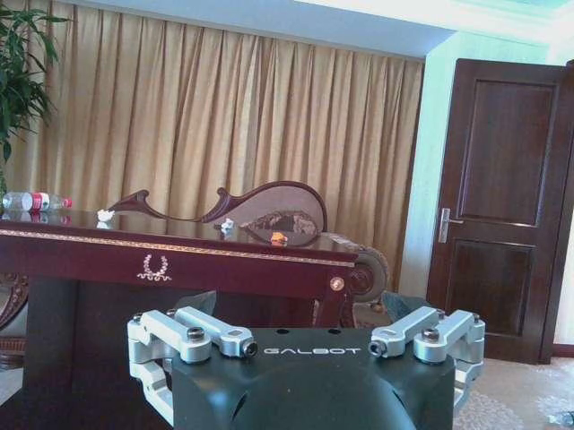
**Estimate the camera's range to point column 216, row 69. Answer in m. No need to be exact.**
3.06 m.

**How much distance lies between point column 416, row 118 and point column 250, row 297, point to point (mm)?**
2683 mm.

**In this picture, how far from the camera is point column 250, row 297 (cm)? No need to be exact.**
146 cm.

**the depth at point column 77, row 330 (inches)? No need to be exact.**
55 in.

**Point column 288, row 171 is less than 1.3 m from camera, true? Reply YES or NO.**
NO.

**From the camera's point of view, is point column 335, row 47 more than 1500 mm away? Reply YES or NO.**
YES.

